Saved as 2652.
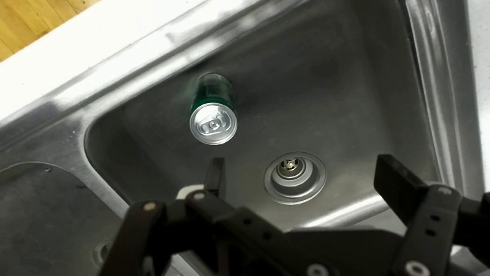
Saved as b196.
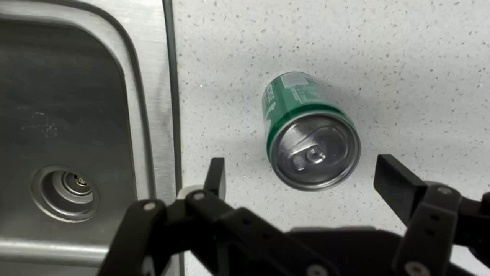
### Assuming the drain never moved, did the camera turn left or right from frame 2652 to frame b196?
right

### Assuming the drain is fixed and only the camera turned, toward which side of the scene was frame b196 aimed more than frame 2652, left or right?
right

